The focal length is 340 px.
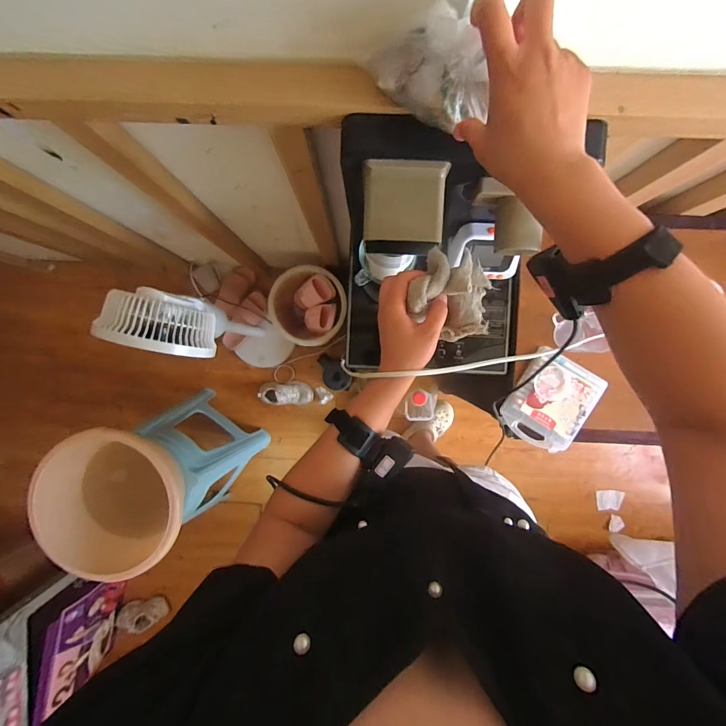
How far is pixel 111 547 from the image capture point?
92.1 centimetres

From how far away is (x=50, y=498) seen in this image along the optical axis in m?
0.809

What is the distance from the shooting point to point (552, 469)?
1419 millimetres

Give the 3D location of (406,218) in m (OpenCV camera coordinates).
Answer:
(0.056, -0.184, 0.438)

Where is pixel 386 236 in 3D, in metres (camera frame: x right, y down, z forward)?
(0.030, -0.164, 0.444)

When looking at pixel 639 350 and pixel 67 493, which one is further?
pixel 67 493

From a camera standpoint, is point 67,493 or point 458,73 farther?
point 67,493

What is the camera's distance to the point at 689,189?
632 mm

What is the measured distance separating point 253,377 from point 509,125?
1300 mm

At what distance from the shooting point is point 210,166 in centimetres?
74.0

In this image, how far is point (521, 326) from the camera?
675mm

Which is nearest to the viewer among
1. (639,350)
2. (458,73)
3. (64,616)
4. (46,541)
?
(639,350)

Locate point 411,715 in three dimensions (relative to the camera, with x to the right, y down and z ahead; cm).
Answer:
(2.5, 18.0, 17.5)

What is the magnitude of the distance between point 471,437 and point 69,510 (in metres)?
1.287

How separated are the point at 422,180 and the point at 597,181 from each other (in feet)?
0.719

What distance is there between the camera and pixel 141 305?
640mm

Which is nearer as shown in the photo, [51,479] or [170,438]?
[51,479]

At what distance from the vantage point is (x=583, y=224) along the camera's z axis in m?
0.263

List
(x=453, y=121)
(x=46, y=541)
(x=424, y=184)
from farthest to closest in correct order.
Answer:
(x=46, y=541)
(x=424, y=184)
(x=453, y=121)

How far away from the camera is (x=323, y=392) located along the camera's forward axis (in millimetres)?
1392

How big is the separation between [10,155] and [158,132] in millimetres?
281

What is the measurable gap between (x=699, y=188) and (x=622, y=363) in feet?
1.991

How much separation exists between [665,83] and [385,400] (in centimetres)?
49.2
